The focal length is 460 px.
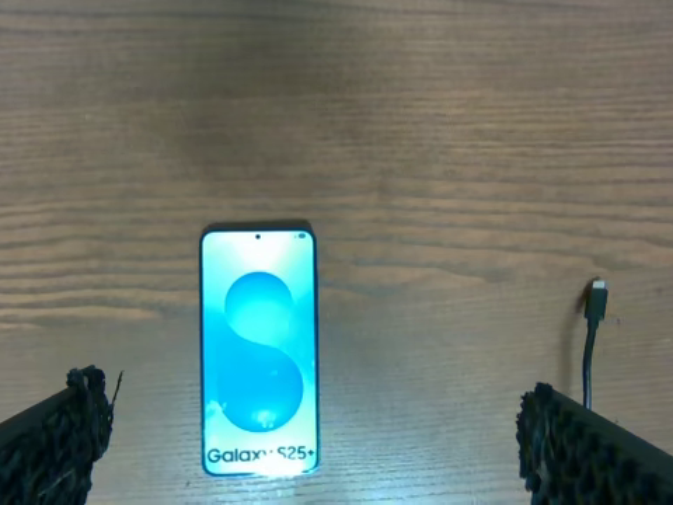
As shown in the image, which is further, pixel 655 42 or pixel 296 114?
pixel 655 42

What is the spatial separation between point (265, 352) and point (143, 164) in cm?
14.7

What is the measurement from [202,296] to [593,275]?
0.881 ft

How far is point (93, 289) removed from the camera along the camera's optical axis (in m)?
0.29

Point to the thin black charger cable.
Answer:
[588, 366]

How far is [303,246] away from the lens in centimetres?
29.4

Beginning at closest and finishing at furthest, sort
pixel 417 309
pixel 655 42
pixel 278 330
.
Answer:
pixel 278 330, pixel 417 309, pixel 655 42

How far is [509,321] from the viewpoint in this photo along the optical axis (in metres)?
0.32

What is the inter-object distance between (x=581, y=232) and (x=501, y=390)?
4.88 inches

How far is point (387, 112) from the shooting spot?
0.31 meters

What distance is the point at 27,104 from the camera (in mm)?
287

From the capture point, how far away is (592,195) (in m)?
0.33

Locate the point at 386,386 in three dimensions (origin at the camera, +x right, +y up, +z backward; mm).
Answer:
(33, -90, -307)

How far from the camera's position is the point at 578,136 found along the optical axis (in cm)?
32.8

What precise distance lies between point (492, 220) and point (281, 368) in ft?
0.57

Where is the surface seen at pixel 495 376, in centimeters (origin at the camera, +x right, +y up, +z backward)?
(10.8, -8.5, -31.6)

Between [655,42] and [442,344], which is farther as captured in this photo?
[655,42]

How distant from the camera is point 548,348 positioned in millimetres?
320
